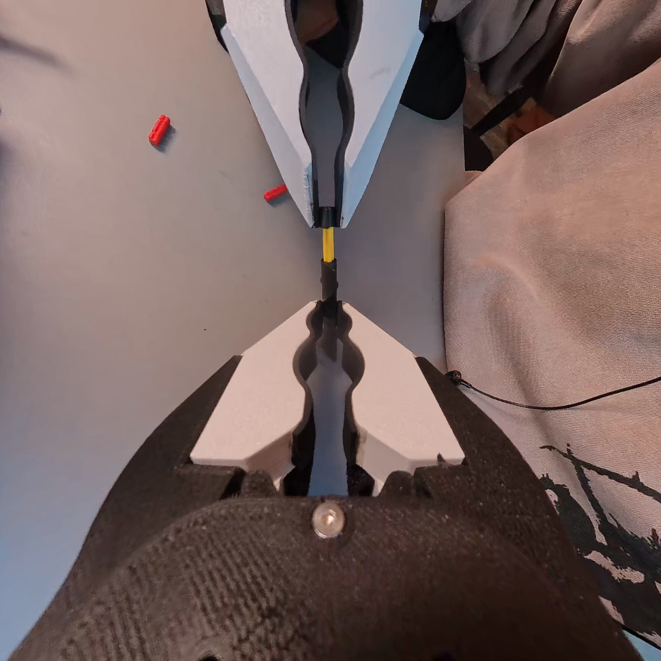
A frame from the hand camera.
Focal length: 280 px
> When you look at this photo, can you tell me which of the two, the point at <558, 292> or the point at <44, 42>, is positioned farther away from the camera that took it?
the point at <558, 292>
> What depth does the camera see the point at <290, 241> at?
6.4 in
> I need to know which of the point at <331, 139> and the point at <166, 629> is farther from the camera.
the point at <331, 139>
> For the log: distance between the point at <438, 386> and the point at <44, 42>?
8.1 in
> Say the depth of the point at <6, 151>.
4.1 in
